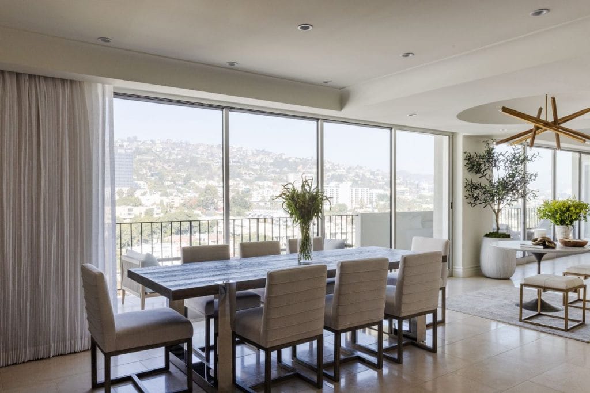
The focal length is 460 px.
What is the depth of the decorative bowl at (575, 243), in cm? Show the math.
Edge pixels: (559, 242), (588, 243)
Actual size ~ 34.6 cm
Size in pixels = sqrt((588 - 559)**2 + (243 - 242)**2) = 29 px
Distance = focal length * actual size / size in pixels = 460 * 34.6 / 29 = 548.8 cm
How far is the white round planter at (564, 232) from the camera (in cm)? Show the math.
Edge pixels: (555, 232), (572, 232)
Actual size ~ 22.6 cm
Size in pixels = 572 - 555 = 17 px
Distance = focal length * actual size / size in pixels = 460 * 22.6 / 17 = 611.5 cm
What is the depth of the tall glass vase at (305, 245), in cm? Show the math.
Edge pixels: (305, 223), (305, 264)
Actual size ~ 36.8 cm
Size in pixels = 264 - 223 = 41 px
Distance = focal length * actual size / size in pixels = 460 * 36.8 / 41 = 412.9 cm
